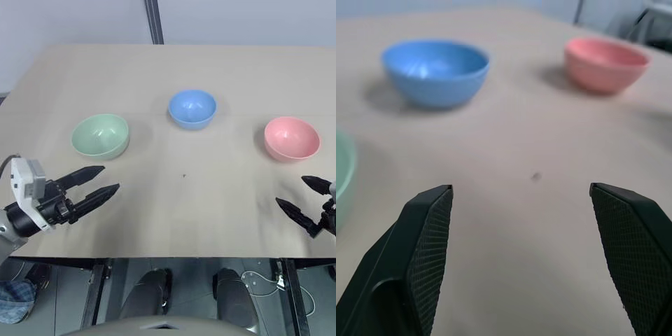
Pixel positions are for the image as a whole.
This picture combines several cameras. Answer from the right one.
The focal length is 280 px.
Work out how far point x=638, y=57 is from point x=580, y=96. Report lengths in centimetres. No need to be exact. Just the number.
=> 12
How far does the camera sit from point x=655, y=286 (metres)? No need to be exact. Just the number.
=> 0.06
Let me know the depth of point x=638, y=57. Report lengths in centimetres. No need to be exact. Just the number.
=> 45
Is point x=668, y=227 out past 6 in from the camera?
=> No.
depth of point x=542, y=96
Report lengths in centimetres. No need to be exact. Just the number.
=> 41
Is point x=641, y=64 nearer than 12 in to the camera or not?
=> No.
